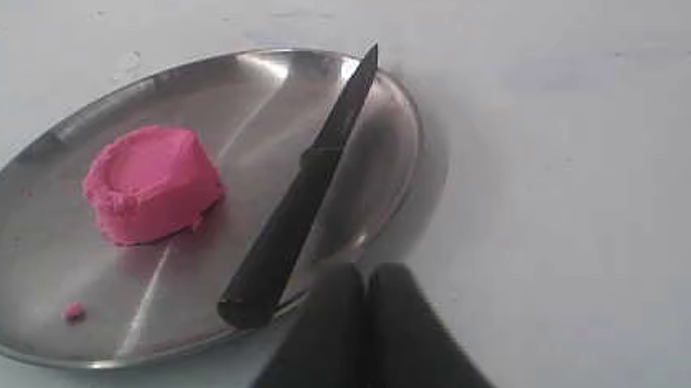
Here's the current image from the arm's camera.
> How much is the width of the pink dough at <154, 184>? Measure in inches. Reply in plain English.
The real width of the pink dough at <154, 184> is roughly 2.6 inches.
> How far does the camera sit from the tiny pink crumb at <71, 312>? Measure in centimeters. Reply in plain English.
The distance between the lens and the tiny pink crumb at <71, 312> is 39.6 centimeters.
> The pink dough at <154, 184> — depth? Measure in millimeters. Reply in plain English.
The pink dough at <154, 184> has a depth from the camera of 425 millimeters.
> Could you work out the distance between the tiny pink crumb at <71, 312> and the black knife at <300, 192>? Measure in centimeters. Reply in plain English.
The 3D distance between the tiny pink crumb at <71, 312> and the black knife at <300, 192> comes to 12.5 centimeters.
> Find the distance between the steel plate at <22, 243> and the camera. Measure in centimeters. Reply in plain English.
Seen from the camera, the steel plate at <22, 243> lies at a depth of 46.0 centimeters.
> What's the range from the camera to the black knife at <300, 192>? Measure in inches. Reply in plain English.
The black knife at <300, 192> sits 15.4 inches from the camera.
